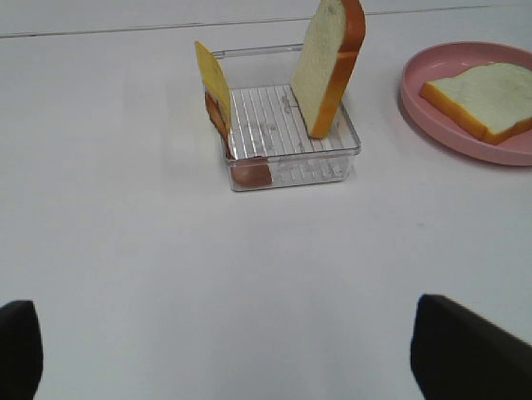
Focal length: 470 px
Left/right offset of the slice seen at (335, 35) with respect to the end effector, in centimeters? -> right: 11.3 cm
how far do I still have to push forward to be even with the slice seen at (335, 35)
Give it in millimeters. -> 392 mm
